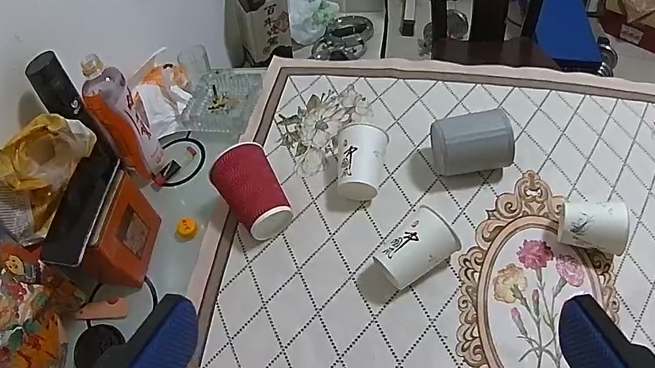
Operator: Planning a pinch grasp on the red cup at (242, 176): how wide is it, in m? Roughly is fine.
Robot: Roughly 0.07 m.
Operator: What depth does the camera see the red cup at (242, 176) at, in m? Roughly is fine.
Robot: It's 0.54 m away.
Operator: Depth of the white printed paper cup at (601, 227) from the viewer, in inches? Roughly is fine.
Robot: The white printed paper cup at (601, 227) sits about 20 in away.
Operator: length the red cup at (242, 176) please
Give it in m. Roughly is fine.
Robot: Roughly 0.13 m.
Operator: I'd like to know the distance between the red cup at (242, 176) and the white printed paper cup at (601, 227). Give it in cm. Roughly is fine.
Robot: Best guess: 46 cm.
